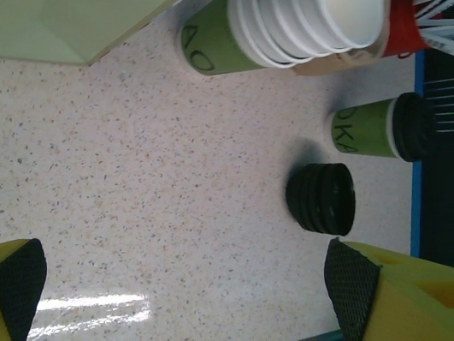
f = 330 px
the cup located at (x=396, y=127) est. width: 2.8 inches
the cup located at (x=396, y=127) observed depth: 15.8 inches
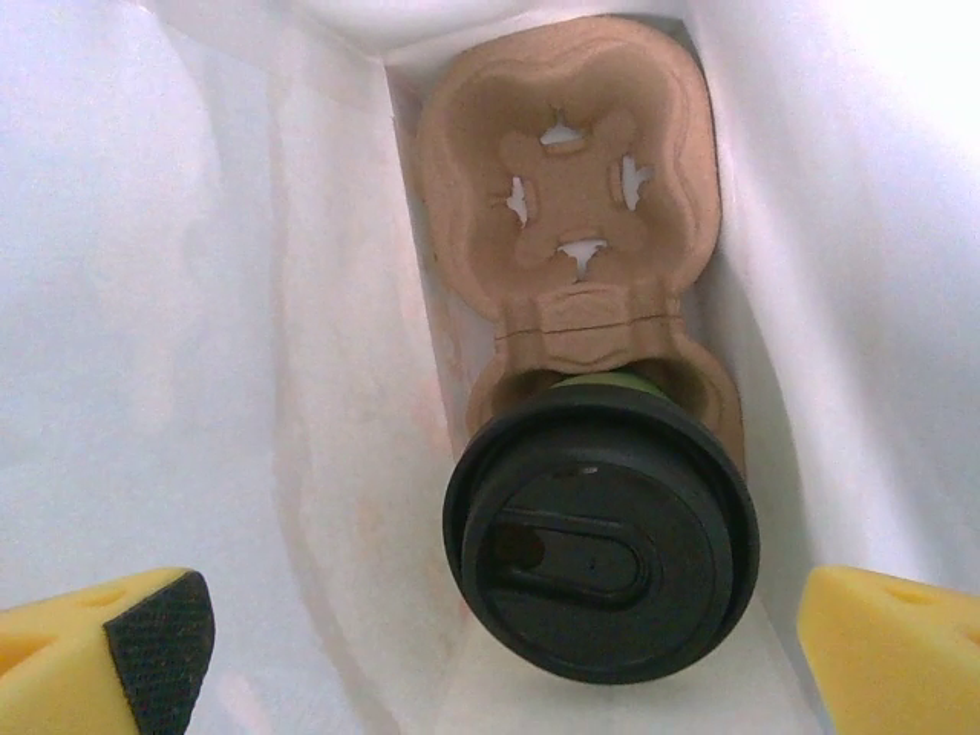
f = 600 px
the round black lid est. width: 3.2 inches
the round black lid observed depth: 6.1 inches
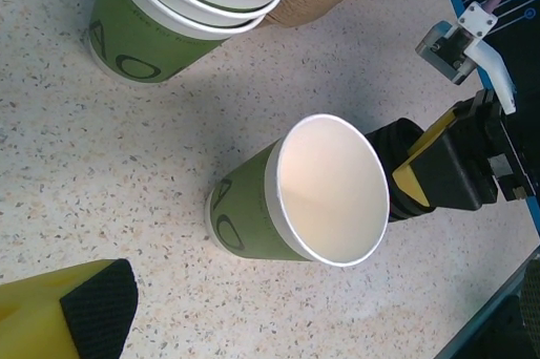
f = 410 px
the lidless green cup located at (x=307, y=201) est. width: 3.1 inches
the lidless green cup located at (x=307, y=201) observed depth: 11.3 inches
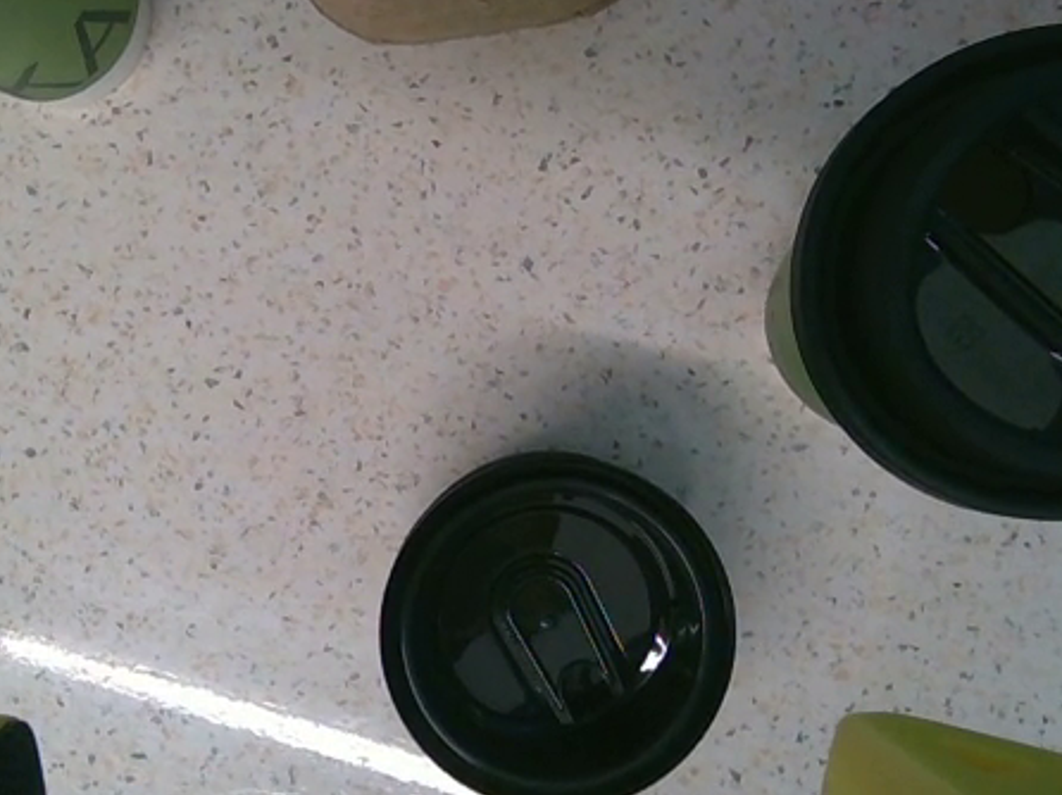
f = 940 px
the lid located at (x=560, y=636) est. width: 3.5 inches
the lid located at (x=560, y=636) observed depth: 9.9 inches
